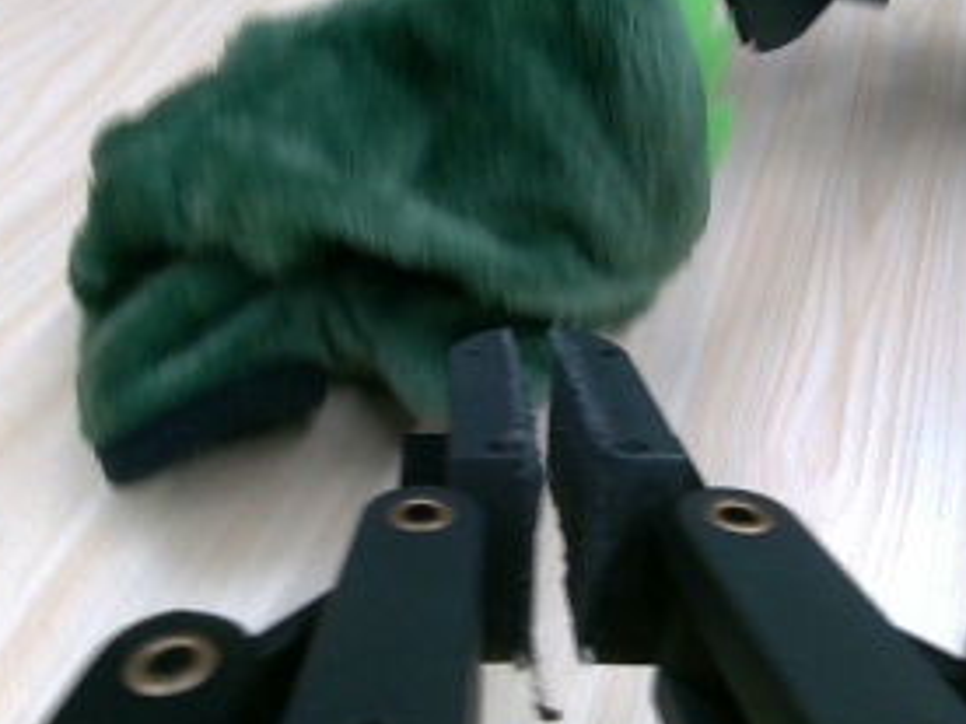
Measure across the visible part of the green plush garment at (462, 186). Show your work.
Real span ≈ 14.8 cm
Edges: (85, 226), (708, 161)
Apparent span = √((708 - 85)² + (226 - 161)²) = 626 px
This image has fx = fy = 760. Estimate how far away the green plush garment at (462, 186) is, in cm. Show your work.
Distance from the camera = focal length × real span / apparent span = 760 × 14.8 / 626 = 18.0 cm
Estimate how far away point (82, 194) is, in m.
0.250
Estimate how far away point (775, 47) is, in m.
0.200
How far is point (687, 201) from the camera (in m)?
0.173
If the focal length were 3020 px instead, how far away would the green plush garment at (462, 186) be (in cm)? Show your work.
Distance from the camera = focal length × real span / apparent span = 3020 × 14.8 / 626 = 71.4 cm
